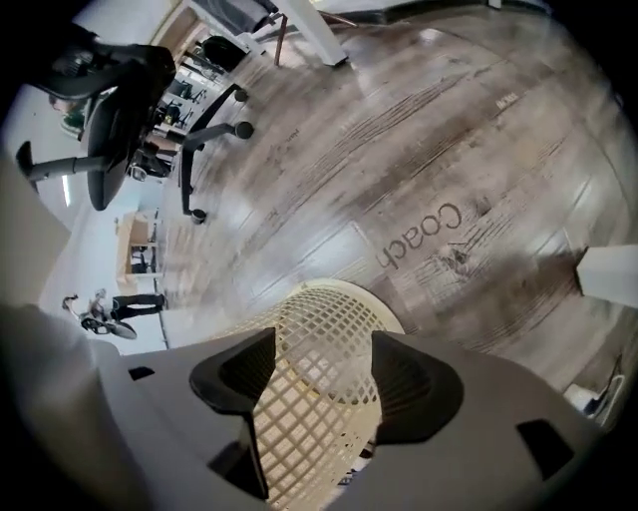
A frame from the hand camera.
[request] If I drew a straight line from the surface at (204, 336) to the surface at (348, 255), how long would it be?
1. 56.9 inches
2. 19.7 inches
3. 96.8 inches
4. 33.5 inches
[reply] 4
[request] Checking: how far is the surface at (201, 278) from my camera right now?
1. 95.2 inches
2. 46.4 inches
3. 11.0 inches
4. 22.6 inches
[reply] 4
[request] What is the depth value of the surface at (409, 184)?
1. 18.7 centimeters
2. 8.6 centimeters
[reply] 1
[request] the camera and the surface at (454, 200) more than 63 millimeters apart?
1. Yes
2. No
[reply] 1
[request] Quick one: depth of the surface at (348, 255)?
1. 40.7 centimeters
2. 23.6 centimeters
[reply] 2
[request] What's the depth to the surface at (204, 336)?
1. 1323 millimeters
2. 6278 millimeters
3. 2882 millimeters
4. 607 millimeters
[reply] 4
